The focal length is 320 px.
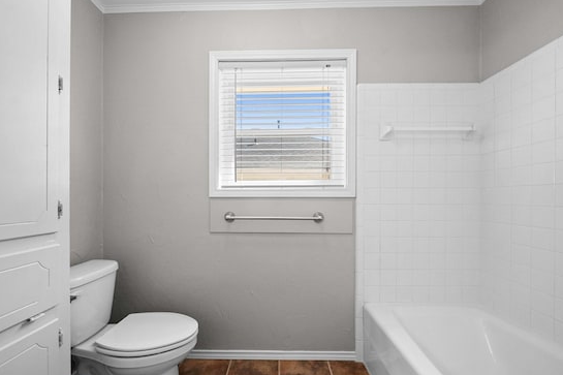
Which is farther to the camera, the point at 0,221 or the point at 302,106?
the point at 302,106

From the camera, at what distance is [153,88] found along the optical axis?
2036 mm

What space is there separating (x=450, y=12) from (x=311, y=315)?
81.3 inches

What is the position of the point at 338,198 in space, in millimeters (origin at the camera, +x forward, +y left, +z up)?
(2007, -353, -72)

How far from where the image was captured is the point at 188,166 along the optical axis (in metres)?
2.03

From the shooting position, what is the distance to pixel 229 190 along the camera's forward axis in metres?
2.02

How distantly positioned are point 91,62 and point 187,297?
5.07 feet

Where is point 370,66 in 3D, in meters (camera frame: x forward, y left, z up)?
(2.01, -0.55, 0.75)

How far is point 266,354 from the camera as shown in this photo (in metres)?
2.01

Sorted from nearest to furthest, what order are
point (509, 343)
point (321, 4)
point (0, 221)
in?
point (0, 221) < point (509, 343) < point (321, 4)

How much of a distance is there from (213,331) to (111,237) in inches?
34.8

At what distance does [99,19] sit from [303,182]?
1641 millimetres

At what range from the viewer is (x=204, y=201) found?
202 cm

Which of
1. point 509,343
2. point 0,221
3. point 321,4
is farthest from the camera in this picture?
point 321,4

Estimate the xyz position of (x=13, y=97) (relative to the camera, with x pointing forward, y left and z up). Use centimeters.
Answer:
(99, 83, 28)

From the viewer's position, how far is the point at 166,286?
2.02m

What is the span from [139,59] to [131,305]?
1570 millimetres

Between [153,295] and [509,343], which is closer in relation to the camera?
[509,343]

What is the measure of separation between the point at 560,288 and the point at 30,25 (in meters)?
2.31

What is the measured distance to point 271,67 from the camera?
2.07 m

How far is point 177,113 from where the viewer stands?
2032 mm

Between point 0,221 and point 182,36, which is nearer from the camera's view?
point 0,221

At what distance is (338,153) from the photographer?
6.80 ft
